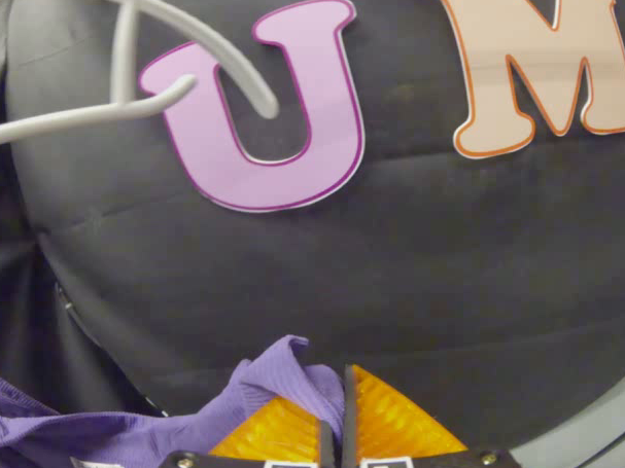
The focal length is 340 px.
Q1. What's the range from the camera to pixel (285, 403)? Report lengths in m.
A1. It's about 0.105 m away.

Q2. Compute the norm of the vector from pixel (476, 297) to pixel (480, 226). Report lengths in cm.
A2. Just about 12.6 cm.

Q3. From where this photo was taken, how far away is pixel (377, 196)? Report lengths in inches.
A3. 15.8 in or so.

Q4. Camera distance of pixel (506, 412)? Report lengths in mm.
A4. Around 533 mm.

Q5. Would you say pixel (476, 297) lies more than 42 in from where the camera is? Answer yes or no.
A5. no

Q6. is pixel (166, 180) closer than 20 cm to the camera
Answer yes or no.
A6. no

